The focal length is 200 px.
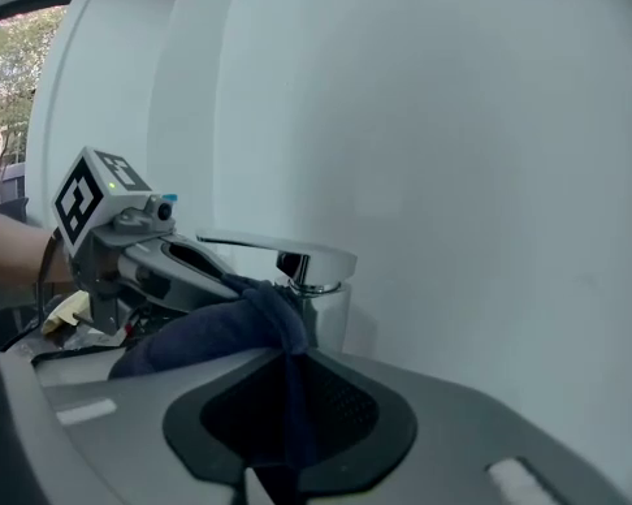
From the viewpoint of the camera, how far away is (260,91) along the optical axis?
285 mm

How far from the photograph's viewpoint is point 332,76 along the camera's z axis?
17.5 centimetres

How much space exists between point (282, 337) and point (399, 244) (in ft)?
0.39

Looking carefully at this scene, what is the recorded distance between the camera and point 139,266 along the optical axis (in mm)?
114

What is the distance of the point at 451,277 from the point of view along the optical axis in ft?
0.43

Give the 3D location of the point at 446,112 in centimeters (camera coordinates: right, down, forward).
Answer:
(9.5, -9.8, 11.1)

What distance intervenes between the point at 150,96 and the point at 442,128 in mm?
703

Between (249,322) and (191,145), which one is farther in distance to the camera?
(191,145)

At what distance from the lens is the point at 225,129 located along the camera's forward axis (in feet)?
1.40

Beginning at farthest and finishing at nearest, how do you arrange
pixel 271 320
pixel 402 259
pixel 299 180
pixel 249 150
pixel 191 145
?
pixel 191 145 > pixel 249 150 > pixel 299 180 > pixel 402 259 > pixel 271 320

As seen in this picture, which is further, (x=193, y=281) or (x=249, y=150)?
(x=249, y=150)

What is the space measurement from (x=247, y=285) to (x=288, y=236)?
5.17 inches

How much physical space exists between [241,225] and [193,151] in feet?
1.04

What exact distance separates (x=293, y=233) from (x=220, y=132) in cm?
42.9

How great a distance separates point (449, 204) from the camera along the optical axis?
0.12 meters

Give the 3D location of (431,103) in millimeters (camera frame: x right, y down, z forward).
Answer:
(88, -109, 117)

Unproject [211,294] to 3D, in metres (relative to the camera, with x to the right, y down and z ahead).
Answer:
(-0.080, 0.033, 0.137)

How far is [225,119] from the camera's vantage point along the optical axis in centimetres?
42.2

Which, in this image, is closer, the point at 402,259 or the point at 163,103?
the point at 402,259

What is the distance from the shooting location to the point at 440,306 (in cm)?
14.1

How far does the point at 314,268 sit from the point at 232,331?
0.213 ft

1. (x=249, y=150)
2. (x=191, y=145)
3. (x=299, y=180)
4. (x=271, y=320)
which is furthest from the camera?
(x=191, y=145)

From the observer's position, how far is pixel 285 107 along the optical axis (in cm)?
24.2
